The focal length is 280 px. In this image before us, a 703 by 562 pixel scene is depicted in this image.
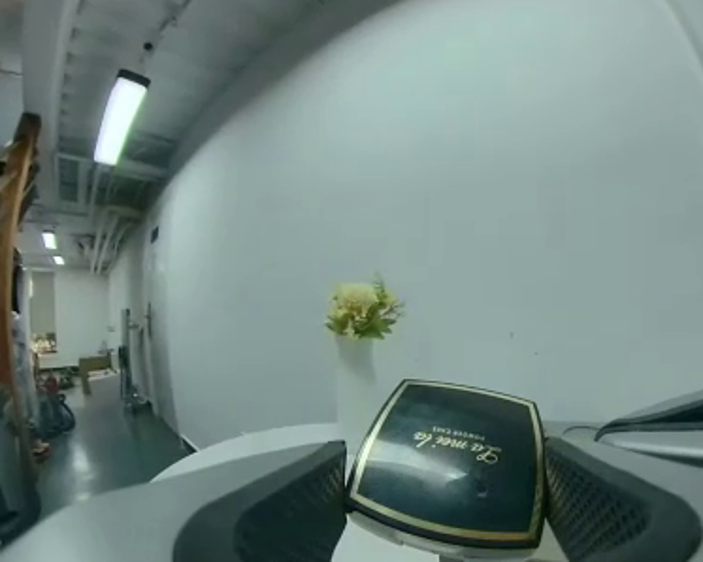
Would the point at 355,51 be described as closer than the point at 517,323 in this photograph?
No

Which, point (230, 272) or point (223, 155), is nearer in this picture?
point (230, 272)

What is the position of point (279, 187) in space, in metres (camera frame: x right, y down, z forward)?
(-0.294, -0.370, 1.172)

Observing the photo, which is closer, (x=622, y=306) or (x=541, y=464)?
(x=541, y=464)

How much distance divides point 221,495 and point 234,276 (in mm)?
1440

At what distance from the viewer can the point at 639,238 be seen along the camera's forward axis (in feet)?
1.150

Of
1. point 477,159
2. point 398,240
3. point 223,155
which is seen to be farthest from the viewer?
point 223,155

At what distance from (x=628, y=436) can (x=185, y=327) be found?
224.4cm

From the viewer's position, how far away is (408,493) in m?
0.075

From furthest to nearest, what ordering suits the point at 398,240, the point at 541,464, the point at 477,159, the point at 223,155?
1. the point at 223,155
2. the point at 398,240
3. the point at 477,159
4. the point at 541,464

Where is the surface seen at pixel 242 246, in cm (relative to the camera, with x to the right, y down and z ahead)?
(-50.2, -16.0, 135.4)

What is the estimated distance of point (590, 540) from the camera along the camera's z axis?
0.127ft

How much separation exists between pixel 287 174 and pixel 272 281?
420 millimetres

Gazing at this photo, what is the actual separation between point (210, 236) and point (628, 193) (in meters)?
1.851

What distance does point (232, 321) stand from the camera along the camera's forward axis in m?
1.390

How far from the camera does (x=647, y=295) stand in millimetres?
333

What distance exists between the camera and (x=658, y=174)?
32.6 cm

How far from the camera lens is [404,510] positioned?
0.233 ft

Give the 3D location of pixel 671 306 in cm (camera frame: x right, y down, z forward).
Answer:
(56.2, 3.3, 29.7)

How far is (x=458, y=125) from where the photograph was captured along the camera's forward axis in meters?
0.649

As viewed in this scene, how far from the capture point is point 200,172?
1952 mm

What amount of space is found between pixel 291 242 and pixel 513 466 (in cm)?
106.3

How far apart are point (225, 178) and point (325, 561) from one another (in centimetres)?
180.6
